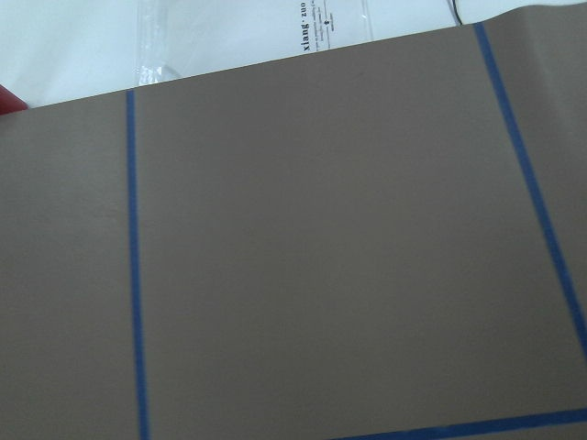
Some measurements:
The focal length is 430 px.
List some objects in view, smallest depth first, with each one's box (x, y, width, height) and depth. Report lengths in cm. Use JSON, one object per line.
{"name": "red object", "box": [0, 85, 28, 30], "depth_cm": 60.0}
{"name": "clear plastic bag", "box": [137, 0, 236, 85], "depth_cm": 64.1}

